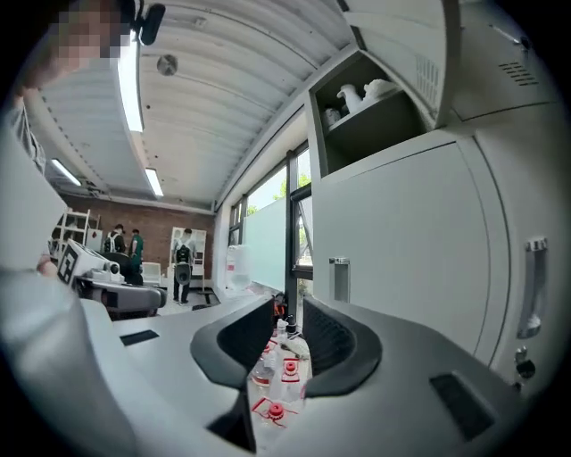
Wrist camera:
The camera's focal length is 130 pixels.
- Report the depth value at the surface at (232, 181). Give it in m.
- 2.662 metres.
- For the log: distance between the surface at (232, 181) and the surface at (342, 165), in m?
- 2.763 metres.
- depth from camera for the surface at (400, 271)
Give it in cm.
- 14.9 centimetres.
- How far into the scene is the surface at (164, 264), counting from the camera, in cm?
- 312.0 centimetres.
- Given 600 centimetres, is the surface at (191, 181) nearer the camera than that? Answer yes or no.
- Yes.
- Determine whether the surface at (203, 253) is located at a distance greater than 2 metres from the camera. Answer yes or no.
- Yes.
